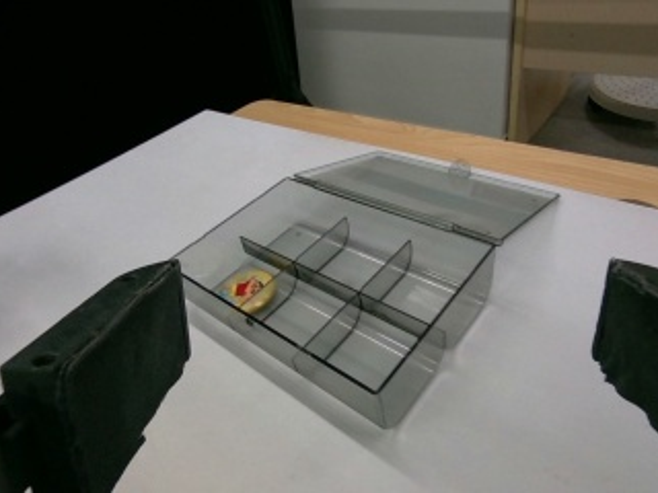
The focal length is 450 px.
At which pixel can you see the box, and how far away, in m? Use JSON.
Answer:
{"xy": [369, 309], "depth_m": 0.287}

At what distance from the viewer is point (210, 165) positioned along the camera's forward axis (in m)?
0.519

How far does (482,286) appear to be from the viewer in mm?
266

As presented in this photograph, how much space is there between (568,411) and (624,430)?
2.5cm

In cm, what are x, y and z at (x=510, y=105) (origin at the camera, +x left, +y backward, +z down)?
(-59.6, -143.1, -46.2)

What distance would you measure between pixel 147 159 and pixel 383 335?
1.372ft

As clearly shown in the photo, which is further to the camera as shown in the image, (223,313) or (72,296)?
(72,296)

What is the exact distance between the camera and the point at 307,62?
1.693 meters

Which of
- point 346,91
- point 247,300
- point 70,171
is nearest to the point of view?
point 247,300

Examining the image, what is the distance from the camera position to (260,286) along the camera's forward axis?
32.8cm

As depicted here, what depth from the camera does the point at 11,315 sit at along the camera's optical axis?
0.367 m

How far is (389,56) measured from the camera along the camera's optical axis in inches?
60.04

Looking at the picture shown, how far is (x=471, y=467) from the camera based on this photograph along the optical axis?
21.1 centimetres

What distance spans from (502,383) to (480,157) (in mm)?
289

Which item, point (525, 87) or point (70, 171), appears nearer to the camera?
point (70, 171)

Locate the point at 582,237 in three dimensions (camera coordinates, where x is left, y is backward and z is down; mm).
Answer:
(-187, -319, -7)

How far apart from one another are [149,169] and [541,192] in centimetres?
43.2

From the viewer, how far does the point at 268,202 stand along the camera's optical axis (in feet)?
1.184
